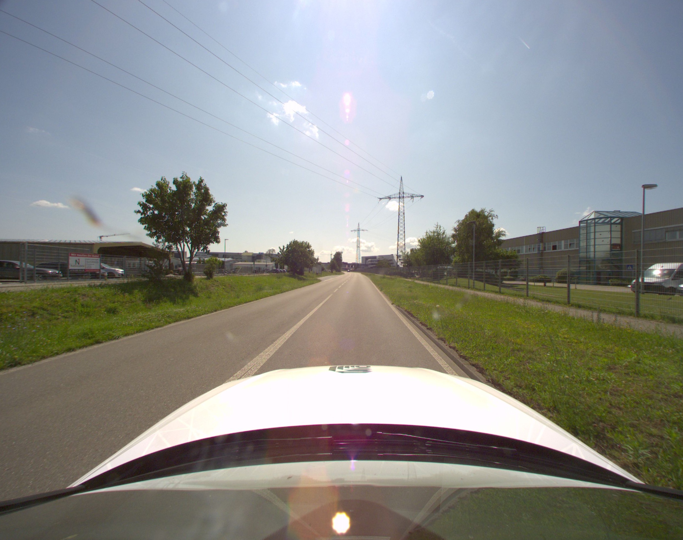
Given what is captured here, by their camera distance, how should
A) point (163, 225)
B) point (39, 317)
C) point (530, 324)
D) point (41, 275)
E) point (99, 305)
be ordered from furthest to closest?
point (41, 275) > point (163, 225) > point (99, 305) > point (39, 317) > point (530, 324)

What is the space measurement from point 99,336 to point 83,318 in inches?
109

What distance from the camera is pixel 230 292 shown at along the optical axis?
1718cm

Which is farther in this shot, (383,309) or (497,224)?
(497,224)

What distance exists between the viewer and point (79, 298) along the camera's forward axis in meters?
8.66

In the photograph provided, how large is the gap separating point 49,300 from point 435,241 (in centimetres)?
3550

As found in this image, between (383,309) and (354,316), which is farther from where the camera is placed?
(383,309)

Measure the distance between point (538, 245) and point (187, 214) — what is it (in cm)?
6489

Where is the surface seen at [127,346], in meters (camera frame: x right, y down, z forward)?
(-4.51, 1.58, 5.27)

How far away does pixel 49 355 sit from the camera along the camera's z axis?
4600 mm

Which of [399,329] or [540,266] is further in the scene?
[540,266]

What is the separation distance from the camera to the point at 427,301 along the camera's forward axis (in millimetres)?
11461

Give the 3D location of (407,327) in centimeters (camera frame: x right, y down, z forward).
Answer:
(164, 156, 681)

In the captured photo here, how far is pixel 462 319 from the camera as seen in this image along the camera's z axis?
267 inches

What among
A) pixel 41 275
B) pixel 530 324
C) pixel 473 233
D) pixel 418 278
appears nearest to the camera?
pixel 530 324

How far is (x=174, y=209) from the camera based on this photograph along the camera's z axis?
15.0 meters

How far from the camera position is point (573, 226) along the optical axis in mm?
47393

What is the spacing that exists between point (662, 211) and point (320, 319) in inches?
2032

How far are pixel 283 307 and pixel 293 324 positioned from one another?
12.4 feet

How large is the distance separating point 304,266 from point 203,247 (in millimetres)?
32325

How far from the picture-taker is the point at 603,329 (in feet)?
18.0

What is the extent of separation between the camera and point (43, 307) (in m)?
7.51

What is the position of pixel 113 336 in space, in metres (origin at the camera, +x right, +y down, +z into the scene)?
(-5.30, 1.53, 5.83)
